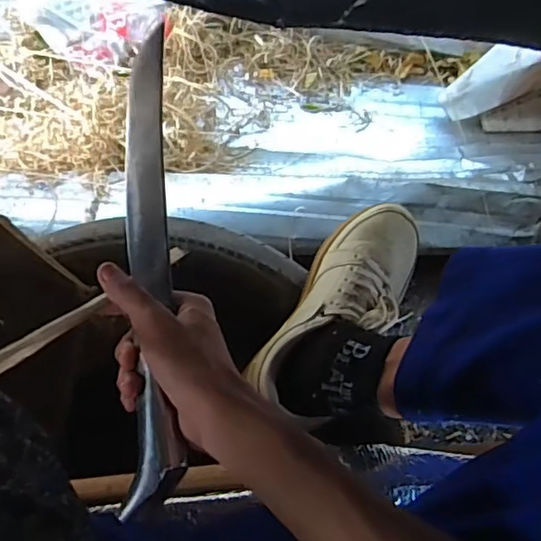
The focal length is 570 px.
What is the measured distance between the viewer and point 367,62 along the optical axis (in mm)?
1052

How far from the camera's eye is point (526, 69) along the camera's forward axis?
855mm

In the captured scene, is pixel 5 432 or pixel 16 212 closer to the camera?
pixel 5 432

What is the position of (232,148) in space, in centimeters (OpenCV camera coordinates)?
(-6.5, -21.0, 97.4)

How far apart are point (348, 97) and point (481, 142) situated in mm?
251

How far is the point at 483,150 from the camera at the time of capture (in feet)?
3.27

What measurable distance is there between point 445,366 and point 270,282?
0.806ft

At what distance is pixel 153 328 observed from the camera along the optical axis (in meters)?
0.35

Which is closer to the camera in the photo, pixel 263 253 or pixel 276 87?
pixel 263 253

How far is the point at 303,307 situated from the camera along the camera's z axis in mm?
558

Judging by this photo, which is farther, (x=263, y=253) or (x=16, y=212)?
(x=16, y=212)

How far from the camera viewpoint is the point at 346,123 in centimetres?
103.2

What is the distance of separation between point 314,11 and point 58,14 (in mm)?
535

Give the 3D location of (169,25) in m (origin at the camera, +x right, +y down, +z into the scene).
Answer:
(-0.165, -0.400, 0.929)

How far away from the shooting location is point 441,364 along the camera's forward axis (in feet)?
1.41

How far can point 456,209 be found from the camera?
928 mm

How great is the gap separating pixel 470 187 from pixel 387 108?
23.8 cm

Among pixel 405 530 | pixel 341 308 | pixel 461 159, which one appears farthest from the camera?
pixel 461 159

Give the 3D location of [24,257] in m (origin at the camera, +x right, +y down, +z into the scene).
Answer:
(-0.245, -0.013, 0.567)

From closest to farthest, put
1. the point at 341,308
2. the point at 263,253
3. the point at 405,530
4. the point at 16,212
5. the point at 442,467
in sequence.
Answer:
the point at 405,530 → the point at 442,467 → the point at 341,308 → the point at 263,253 → the point at 16,212

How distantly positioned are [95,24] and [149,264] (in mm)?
655

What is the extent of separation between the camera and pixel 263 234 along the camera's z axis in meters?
0.90

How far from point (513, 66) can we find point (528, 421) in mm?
673
